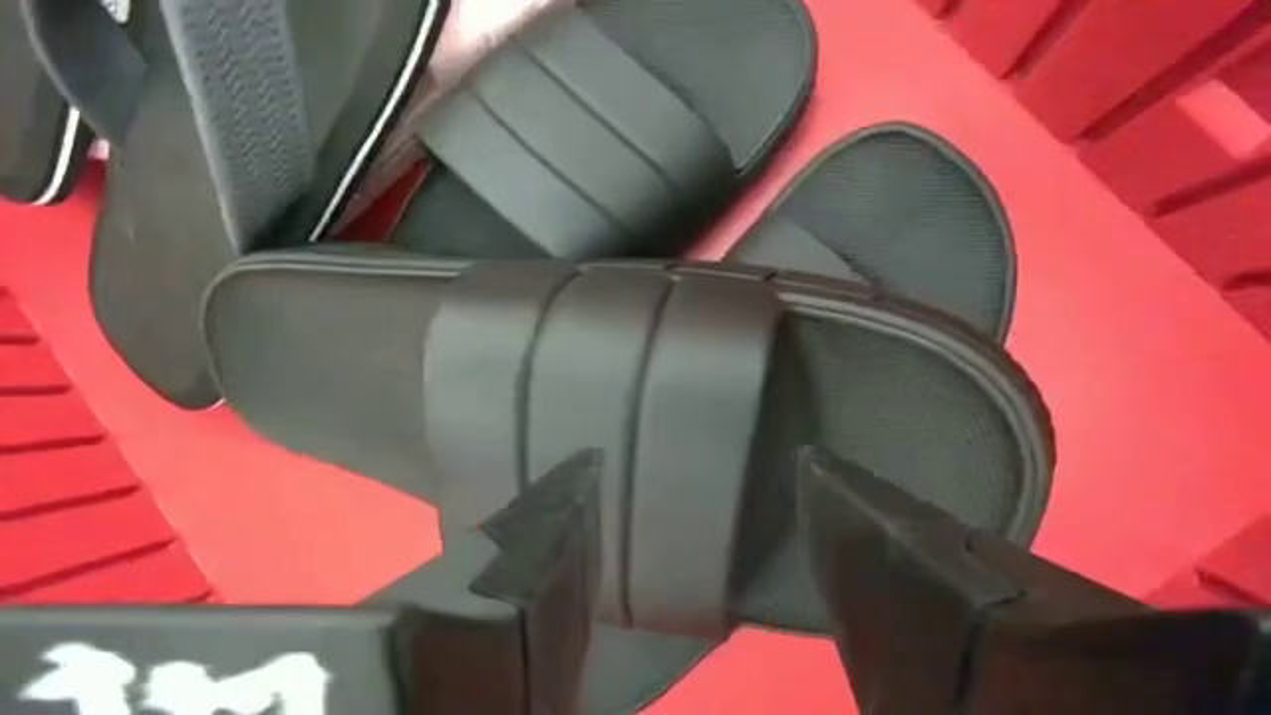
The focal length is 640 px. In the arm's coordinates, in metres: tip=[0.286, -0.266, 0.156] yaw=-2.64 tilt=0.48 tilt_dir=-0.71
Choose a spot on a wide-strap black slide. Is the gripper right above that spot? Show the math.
Wide-strap black slide: at (618, 378)
Going straight down, the gripper lands at: (708, 463)
Offset right in the picture ≈ -0.018 m
Offset up in the picture ≈ 0.017 m
Picture right, in the arm's axes = (cos(yaw), sin(yaw)) = (cos(-2.64), sin(-2.64)) = (-0.877, -0.481)
Picture up, in the arm's axes = (-sin(yaw), cos(yaw)) = (0.481, -0.877)
Move = offset right * picture right + offset up * picture up = -0.018 * (-0.877, -0.481) + 0.017 * (0.481, -0.877) = (0.024, -0.006) m
Target = tip + move = (0.286, -0.266) + (0.024, -0.006) = (0.310, -0.272) m
Distance to move = sqrt(0.024^2 + (-0.006)^2) = 0.025 m
Lined up (within 0.02 m)? 0.025 >= 0.02, so no
